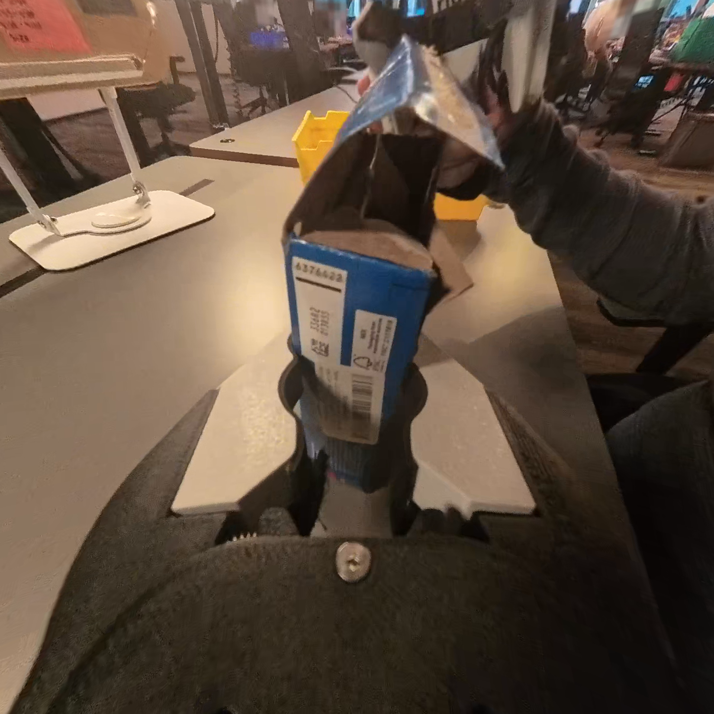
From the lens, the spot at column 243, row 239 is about 41.5 centimeters away.
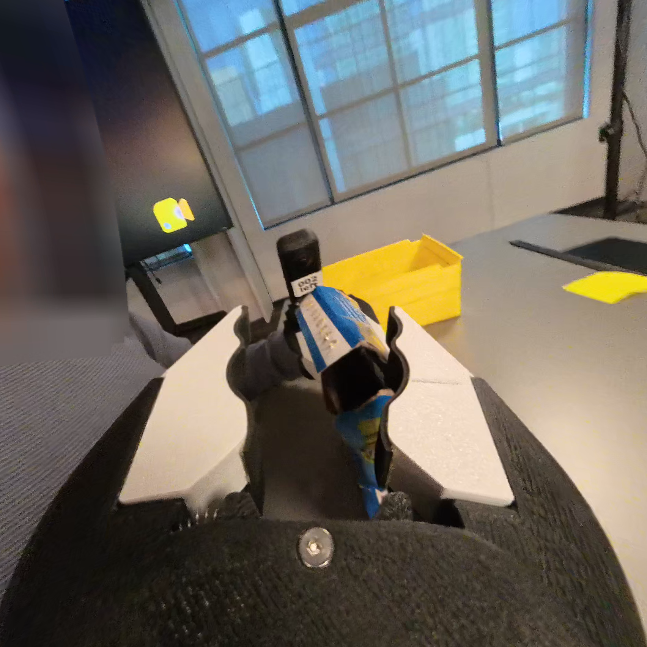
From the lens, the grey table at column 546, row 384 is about 32.8 centimeters away.
